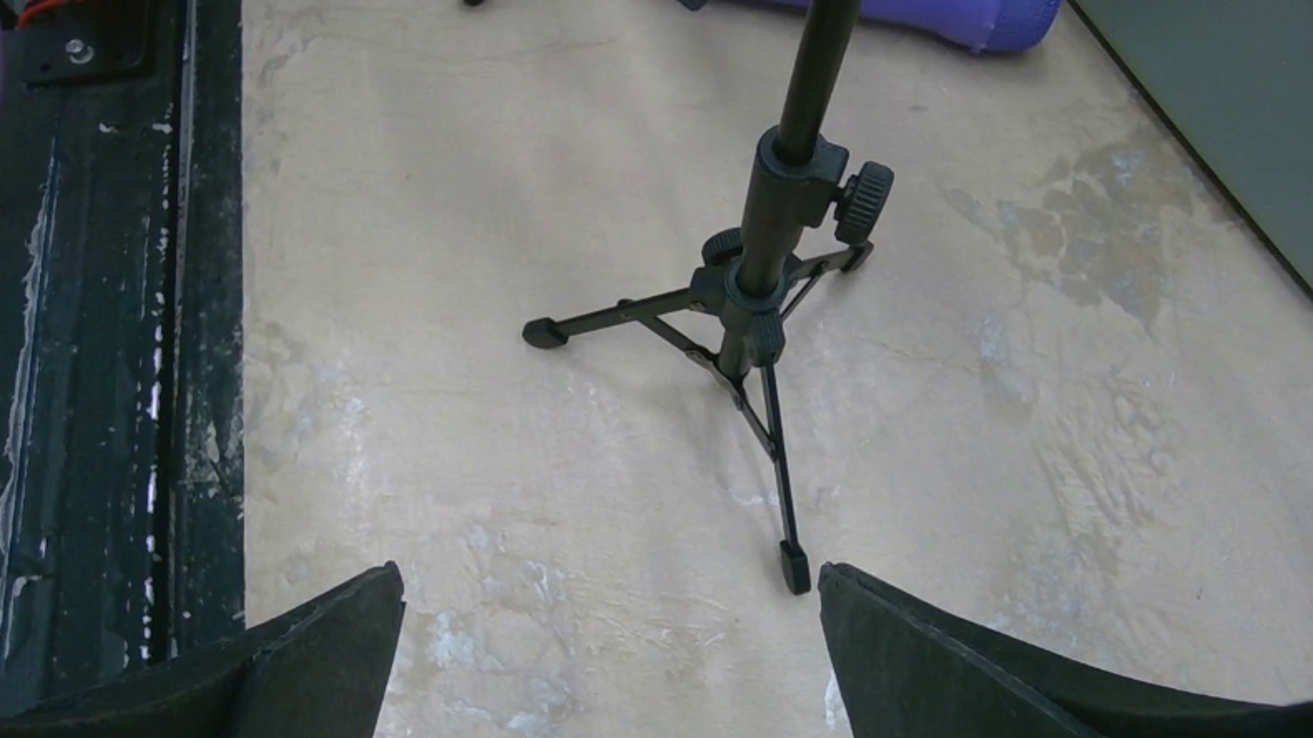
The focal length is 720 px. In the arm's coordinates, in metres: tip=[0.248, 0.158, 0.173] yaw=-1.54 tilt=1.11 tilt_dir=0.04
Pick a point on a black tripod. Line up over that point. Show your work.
Black tripod: at (747, 275)
Going straight down, the gripper lands at: (624, 640)
Error right in the picture: about 0.043 m
Error up in the picture: about 0.106 m
Picture right, in the arm's axes = (cos(yaw), sin(yaw)) = (cos(-1.54), sin(-1.54)) = (0.031, -1.000)
Picture up, in the arm's axes = (-sin(yaw), cos(yaw)) = (1.000, 0.031)
Move = error right * picture right + error up * picture up = 0.043 * (0.031, -1.000) + 0.106 * (1.000, 0.031) = (0.107, -0.040) m
New position = tip + move = (0.248, 0.158) + (0.107, -0.040) = (0.355, 0.118) m
Distance to move = sqrt(0.107^2 + (-0.040)^2) = 0.114 m
Lined up already (within 0.02 m)? 0.114 >= 0.02, so no
